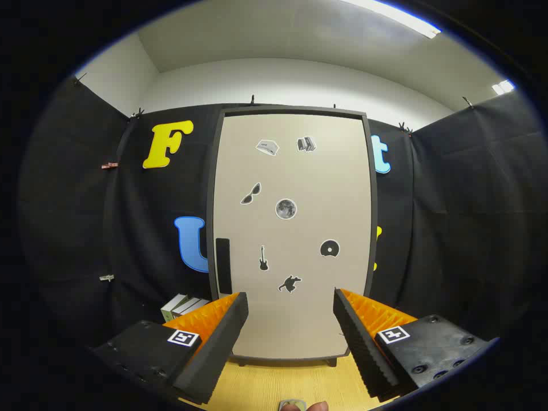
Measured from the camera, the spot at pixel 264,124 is 40 cm away.
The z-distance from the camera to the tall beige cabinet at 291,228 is 38 cm.
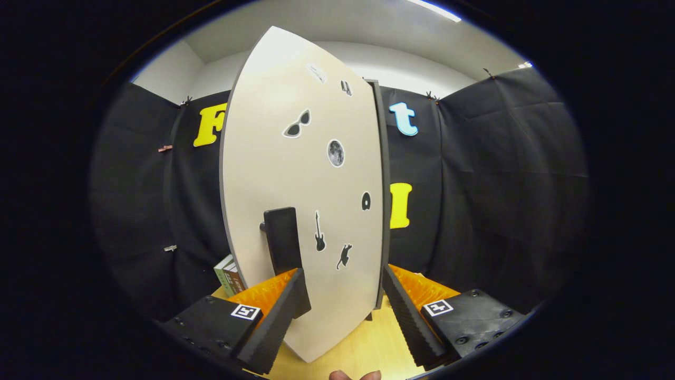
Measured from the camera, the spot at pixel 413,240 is 114 cm away.
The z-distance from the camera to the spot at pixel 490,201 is 73 cm.
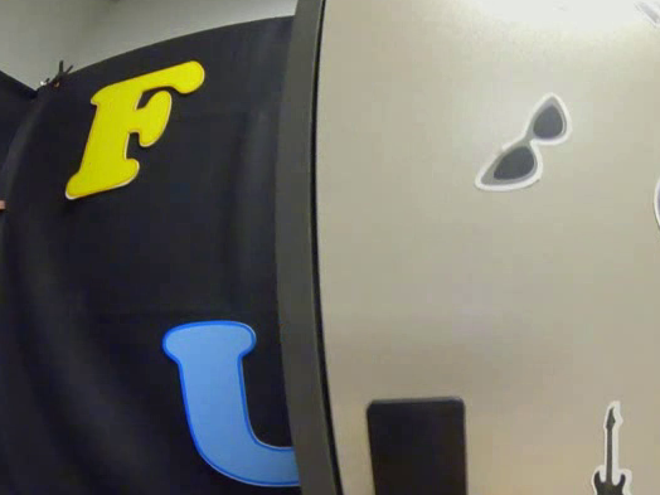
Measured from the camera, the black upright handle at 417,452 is 11 cm away.
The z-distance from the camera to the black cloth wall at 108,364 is 58 cm.
